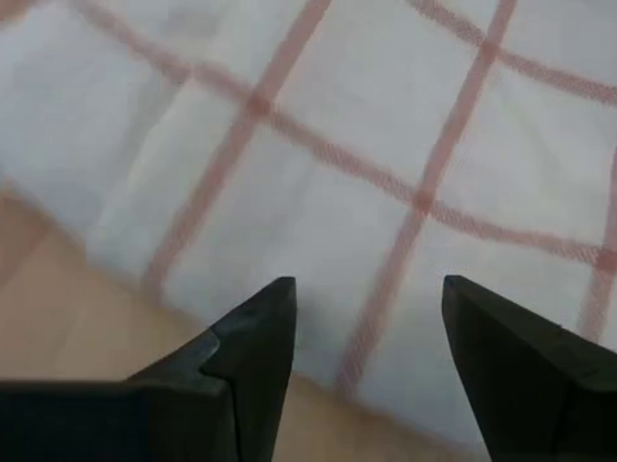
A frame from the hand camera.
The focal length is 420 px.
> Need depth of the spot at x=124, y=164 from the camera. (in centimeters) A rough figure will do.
13 cm
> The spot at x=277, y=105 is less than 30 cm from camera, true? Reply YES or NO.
YES
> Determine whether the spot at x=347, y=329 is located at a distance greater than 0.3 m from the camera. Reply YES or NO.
NO
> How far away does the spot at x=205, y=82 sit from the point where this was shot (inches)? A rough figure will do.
5 in
